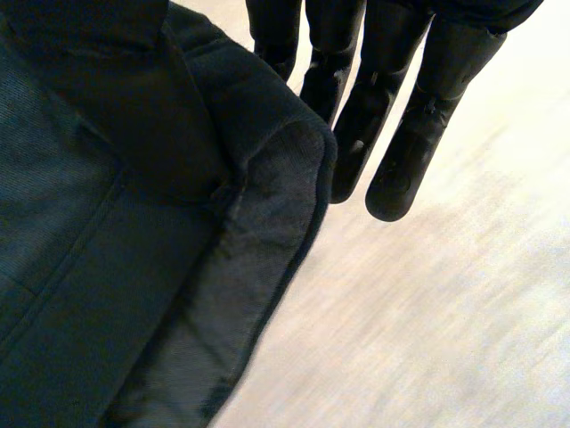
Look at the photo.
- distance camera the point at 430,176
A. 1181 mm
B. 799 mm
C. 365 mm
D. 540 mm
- D.
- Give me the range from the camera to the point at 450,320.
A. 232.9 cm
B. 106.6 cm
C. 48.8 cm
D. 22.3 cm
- C.
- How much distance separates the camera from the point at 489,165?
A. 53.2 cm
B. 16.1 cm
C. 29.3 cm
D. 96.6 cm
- A.
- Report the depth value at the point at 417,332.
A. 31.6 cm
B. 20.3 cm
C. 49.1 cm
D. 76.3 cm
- C.
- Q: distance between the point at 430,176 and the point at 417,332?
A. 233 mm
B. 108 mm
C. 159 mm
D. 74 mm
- A.
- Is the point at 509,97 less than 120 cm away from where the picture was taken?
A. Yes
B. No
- A.
